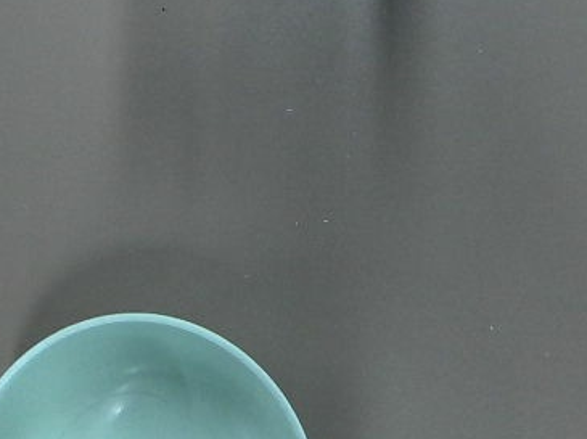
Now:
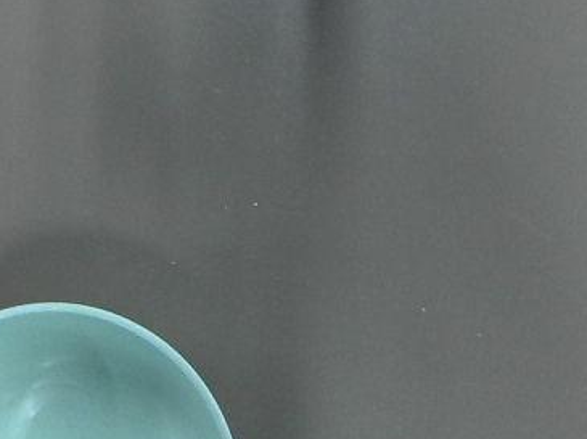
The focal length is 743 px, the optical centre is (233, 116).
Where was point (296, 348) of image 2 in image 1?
[366, 361]
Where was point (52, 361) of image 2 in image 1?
[132, 368]
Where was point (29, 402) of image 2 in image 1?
[109, 408]
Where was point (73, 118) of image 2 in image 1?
[150, 135]
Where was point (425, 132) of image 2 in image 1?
[493, 153]
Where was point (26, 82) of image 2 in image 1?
[106, 101]
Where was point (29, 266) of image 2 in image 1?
[109, 276]
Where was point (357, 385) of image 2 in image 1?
[426, 398]
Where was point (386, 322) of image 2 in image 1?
[455, 338]
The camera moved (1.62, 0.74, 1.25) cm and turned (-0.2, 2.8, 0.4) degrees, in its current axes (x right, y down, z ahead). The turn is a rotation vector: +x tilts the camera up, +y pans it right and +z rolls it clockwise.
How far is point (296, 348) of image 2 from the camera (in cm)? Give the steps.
Match in image 1: (366, 361)
Lens distortion: small
Corrected for the turn = (366, 361) rotated by (0.2, -2.8, -0.4) degrees = (330, 355)
Shift in x = 330 − 296 = 34 px
Pixels from centre = 330 − 233 = 97 px
Depth = (focal length × move right − pixels from centre × move ahead) / shift = (743 × 1.62 − 97 × 1.25) / 34 = (1203.66 − 121.25) / 34 = 1082.41 / 34 = 31.8 cm
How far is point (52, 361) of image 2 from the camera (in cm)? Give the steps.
Match in image 1: (132, 368)
Lens distortion: small
Corrected for the turn = (132, 368) rotated by (0.2, -2.8, -0.4) degrees = (97, 368)
Shift in x = 97 − 52 = 45 px
Pixels from centre = 97 − 233 = -136 px
Depth = (focal length × move right − pixels from centre × move ahead) / shift = (743 × 1.62 − (-136) × 1.25) / 45 = (1203.66 − (-170)) / 45 = 1373.66 / 45 = 30.5 cm
